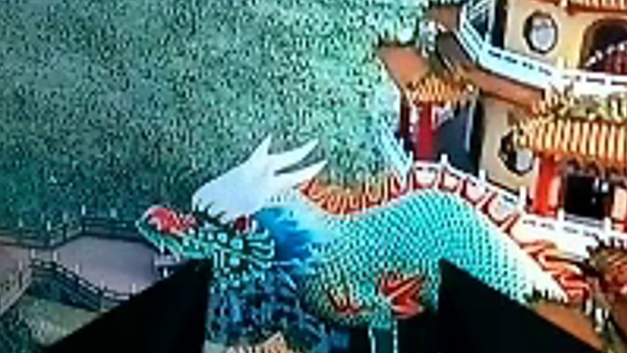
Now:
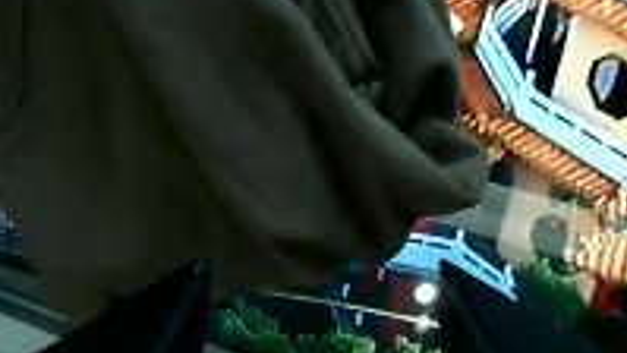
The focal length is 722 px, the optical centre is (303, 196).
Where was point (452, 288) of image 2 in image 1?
on the gripper
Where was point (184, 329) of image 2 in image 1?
on the gripper
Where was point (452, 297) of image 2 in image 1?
on the gripper
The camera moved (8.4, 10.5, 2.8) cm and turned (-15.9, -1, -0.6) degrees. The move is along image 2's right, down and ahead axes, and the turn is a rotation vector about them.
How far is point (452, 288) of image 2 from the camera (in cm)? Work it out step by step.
In image 1: it moves with the camera, so can't triangulate
Depth by eye ~ 14.9 cm
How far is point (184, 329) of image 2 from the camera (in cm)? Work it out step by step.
In image 1: it moves with the camera, so can't triangulate
Depth by eye ~ 14.4 cm
